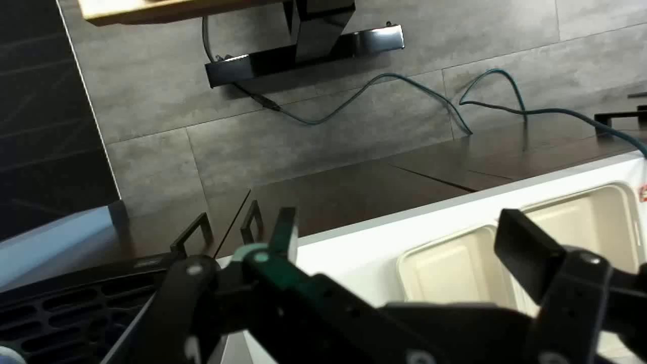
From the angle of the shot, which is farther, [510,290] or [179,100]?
[179,100]

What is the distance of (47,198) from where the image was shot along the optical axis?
1.231 m

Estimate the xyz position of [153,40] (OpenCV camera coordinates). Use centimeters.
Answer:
(-56.5, -46.6, 121.3)

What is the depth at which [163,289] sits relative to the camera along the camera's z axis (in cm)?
9.9

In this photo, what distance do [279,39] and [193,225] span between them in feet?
2.650

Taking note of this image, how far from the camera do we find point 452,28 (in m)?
1.307

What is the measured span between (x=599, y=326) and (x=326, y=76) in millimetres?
1273

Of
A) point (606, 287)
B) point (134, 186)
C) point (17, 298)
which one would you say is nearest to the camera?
point (606, 287)

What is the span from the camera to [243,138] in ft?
4.218

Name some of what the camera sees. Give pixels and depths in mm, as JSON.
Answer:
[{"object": "countertop", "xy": [351, 265], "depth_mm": 480}, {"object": "compartmented tray", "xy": [449, 277], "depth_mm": 496}]

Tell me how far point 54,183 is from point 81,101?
287mm

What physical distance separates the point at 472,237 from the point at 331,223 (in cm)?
19.3

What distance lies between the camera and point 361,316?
8.3 centimetres

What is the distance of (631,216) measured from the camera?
46.4cm

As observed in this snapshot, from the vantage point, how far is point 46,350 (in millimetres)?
396

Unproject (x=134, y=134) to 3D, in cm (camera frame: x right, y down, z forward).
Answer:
(-64.6, -16.3, 124.8)

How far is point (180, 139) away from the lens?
49.81 inches

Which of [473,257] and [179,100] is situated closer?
[473,257]
